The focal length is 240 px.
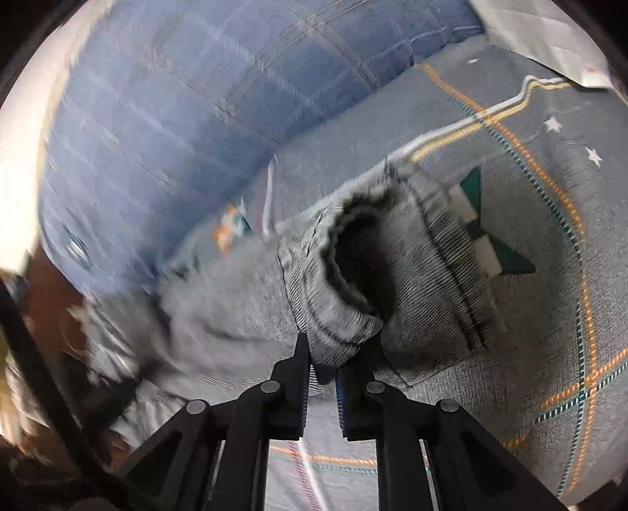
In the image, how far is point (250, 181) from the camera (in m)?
0.357

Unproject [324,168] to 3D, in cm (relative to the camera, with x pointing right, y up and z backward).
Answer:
(0.7, 11.9, -25.5)

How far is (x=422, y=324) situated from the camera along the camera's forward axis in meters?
0.107

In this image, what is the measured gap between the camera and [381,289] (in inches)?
4.58

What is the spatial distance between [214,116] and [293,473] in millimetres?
447

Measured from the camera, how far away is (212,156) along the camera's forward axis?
0.317 metres

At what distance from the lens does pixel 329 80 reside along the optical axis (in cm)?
24.0

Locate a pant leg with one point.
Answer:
(353, 283)

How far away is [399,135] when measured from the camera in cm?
20.2

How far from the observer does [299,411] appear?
72 millimetres

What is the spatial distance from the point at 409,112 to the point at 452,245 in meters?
0.189

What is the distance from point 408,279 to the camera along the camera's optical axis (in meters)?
0.110

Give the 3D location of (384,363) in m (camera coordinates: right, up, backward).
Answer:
(0.033, -0.045, -0.112)

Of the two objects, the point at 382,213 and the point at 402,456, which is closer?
the point at 402,456

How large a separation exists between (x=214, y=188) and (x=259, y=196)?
0.106 m

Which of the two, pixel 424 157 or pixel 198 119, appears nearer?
pixel 424 157

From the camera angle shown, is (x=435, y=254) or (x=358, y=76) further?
(x=358, y=76)

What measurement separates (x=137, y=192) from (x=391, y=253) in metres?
0.464
